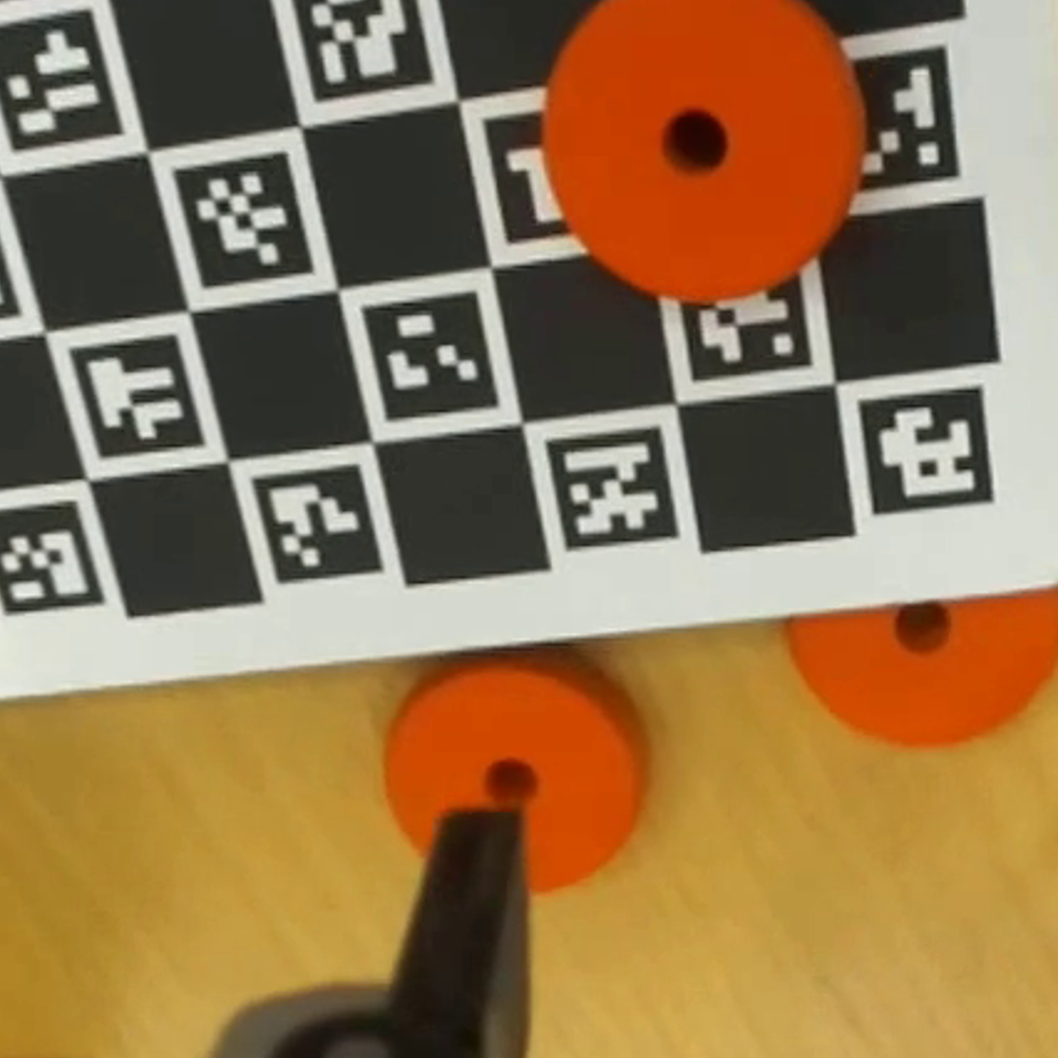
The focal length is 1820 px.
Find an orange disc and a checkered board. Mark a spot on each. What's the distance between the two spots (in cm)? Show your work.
Orange disc: pixel (709, 120), depth ≈ 21.2 cm
Checkered board: pixel (3, 33), depth ≈ 22.3 cm
Difference in the image plane ≈ 8.7 cm
Depth difference = 22.3 - 21.2 = 1.1 cm
Distance = sqrt(difference in the image plane^2 + depth difference^2) = sqrt(8.7^2 + 1.1^2) = 8.8 cm
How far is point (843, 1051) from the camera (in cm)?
28.1
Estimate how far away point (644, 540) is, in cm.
23.6
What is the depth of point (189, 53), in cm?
22.1
